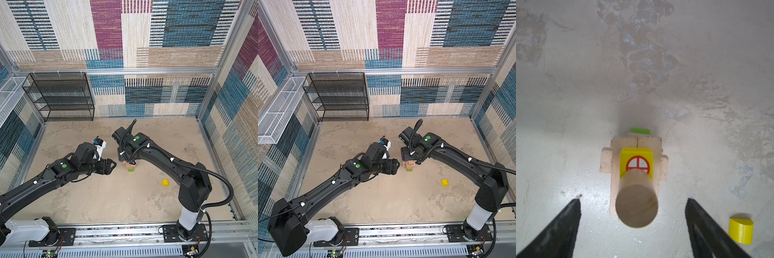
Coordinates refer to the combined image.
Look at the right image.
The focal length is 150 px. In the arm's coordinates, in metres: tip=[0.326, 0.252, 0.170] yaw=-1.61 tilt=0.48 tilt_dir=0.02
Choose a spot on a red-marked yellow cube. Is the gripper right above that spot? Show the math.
Red-marked yellow cube: pixel (637, 160)
Going straight down, the gripper lands at: (631, 207)
Error right in the image ~ 0.003 m
Error up in the image ~ 0.023 m
Image right, in the arm's axes = (cos(yaw), sin(yaw)) = (cos(-1.61), sin(-1.61)) = (-0.039, -0.999)
Image up, in the arm's axes = (-sin(yaw), cos(yaw)) = (0.999, -0.039)
Move = error right * image right + error up * image up = 0.003 * (-0.039, -0.999) + 0.023 * (0.999, -0.039) = (0.023, -0.004) m
Target = tip + move = (0.326, 0.252) + (0.023, -0.004) = (0.349, 0.248) m
Length of the move = sqrt(0.023**2 + (-0.004)**2) = 0.023 m
Lined up (within 0.02 m)? 0.023 >= 0.02, so no
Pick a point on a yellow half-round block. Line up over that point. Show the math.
Yellow half-round block: pixel (740, 231)
Going straight down, the gripper lands at: (631, 207)
Error right in the image ~ 0.172 m
Error up in the image ~ -0.106 m
Image right, in the arm's axes = (cos(yaw), sin(yaw)) = (cos(-1.61), sin(-1.61)) = (-0.039, -0.999)
Image up, in the arm's axes = (-sin(yaw), cos(yaw)) = (0.999, -0.039)
Move = error right * image right + error up * image up = 0.172 * (-0.039, -0.999) + (-0.106) * (0.999, -0.039) = (-0.113, -0.168) m
Target = tip + move = (0.326, 0.252) + (-0.113, -0.168) = (0.213, 0.084) m
Length of the move = sqrt((-0.113)**2 + (-0.168)**2) = 0.202 m
Lined up before the move (within 0.02 m)? 0.202 >= 0.02, so no
